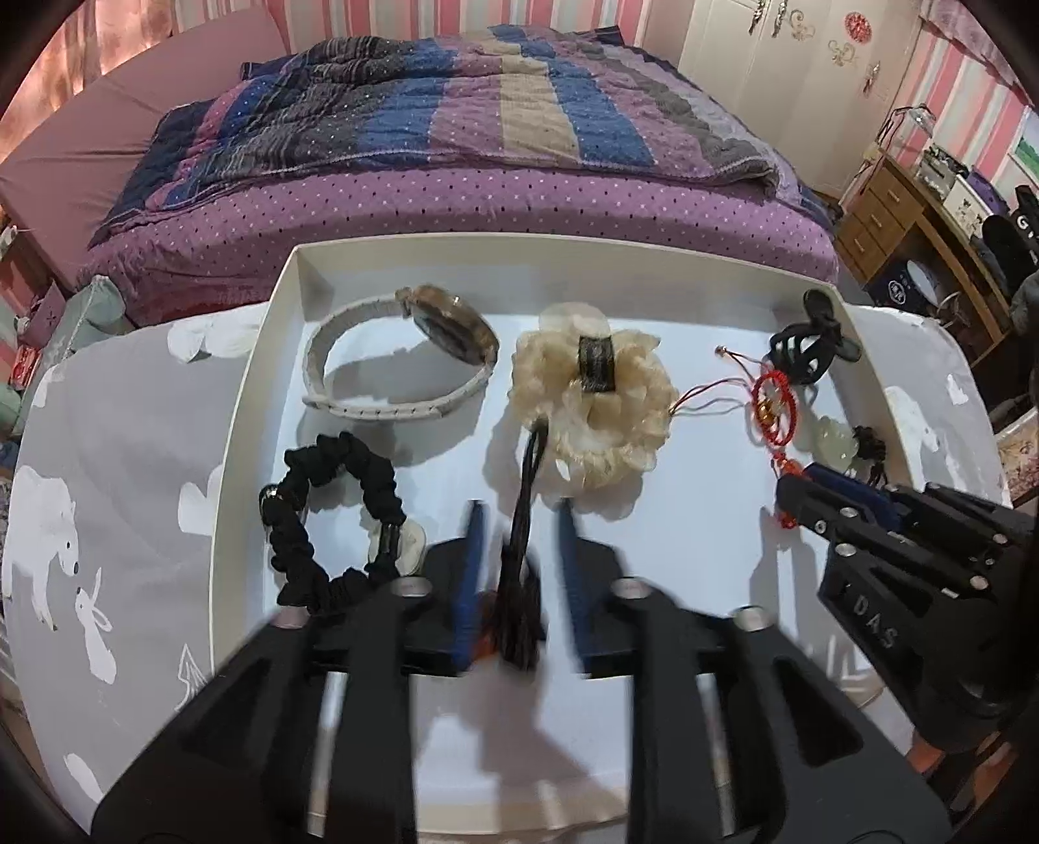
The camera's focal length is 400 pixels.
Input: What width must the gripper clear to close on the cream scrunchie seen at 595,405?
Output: approx. 0.065 m
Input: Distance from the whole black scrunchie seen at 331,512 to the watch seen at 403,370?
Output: approx. 0.070 m
